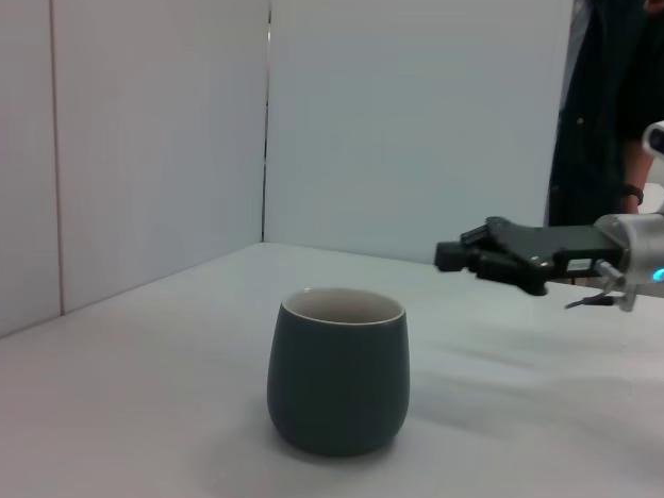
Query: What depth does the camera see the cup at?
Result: approximately 39.0 centimetres
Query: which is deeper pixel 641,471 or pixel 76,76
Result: pixel 76,76
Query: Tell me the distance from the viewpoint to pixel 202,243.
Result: approximately 83.7 centimetres
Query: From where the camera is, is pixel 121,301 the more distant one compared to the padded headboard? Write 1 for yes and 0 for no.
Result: not visible
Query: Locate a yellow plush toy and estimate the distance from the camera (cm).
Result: not visible
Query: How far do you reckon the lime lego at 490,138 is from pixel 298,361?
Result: not in view
